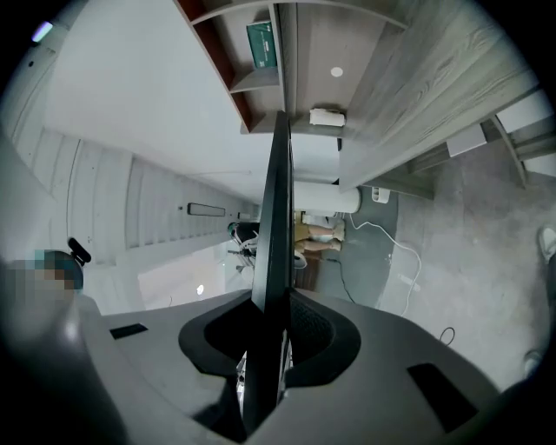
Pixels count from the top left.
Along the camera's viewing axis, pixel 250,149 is 0.92 metres out.
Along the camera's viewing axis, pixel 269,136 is 0.76 metres out.
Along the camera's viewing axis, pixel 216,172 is 1.44 metres out.
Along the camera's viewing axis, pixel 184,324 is 0.05 metres out.
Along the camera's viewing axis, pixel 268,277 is 0.10 metres out.
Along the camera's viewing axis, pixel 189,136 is 0.72 metres out.
